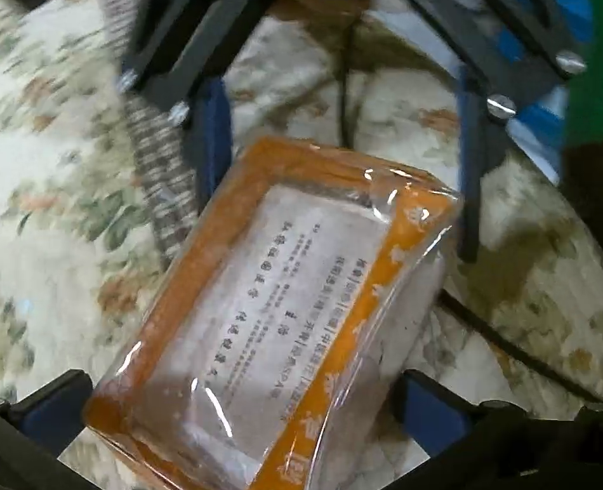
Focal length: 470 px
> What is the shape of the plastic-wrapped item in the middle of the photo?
It is a rectangular block with slightly rounded corners.
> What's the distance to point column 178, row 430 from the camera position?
11.1 cm
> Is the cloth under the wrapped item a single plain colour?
No, it has a floral pattern
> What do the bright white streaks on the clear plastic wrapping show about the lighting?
Light is reflecting off it
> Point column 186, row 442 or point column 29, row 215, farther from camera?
point column 29, row 215
